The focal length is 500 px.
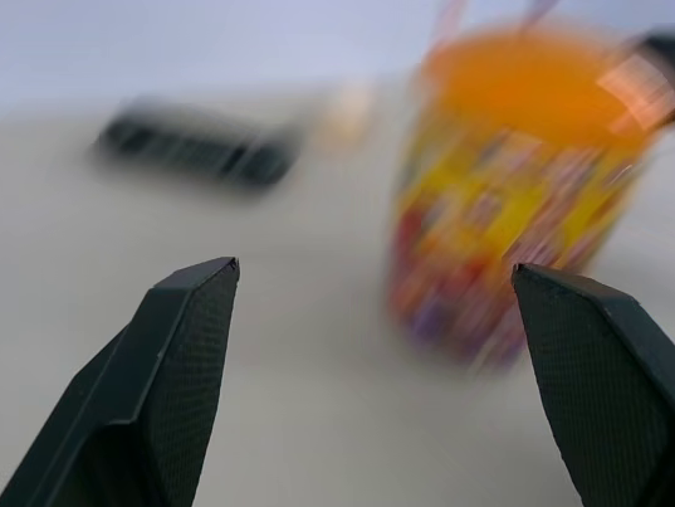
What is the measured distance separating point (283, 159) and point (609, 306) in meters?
0.43

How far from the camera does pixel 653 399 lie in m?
0.06

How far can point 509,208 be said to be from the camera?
25.7cm

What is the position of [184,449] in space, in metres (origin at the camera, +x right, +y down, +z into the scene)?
(-0.022, 0.028, 0.070)

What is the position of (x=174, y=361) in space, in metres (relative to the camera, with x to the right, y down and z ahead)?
(-0.022, 0.014, 0.067)

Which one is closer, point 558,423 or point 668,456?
point 668,456

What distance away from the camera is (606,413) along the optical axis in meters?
0.07

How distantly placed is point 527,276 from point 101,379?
7.9 cm

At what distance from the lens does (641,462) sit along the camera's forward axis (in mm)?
63

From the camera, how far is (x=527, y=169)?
24.0 cm

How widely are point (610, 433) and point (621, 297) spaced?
0.066 feet

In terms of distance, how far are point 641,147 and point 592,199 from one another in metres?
0.03

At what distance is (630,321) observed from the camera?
0.07 metres

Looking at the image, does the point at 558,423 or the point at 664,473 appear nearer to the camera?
the point at 664,473

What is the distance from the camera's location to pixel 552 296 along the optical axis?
0.09m

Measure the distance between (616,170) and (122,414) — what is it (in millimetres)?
234

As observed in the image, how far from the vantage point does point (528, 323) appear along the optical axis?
0.325ft

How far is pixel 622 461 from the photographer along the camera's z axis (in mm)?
66

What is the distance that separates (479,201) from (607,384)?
0.674 ft

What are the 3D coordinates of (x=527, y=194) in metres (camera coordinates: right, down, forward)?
(0.095, -0.030, 0.247)
